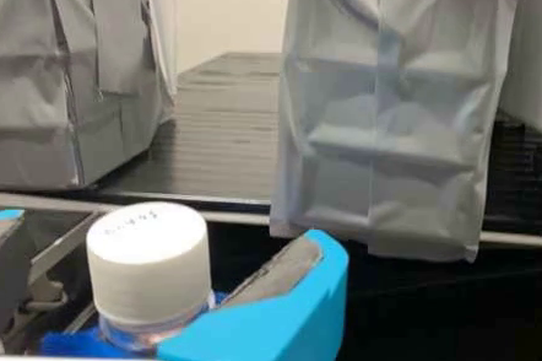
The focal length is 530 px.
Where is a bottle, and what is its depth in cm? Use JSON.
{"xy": [148, 263], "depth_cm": 16.5}
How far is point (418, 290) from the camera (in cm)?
47.5
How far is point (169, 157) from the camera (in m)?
0.34
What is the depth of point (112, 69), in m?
0.30
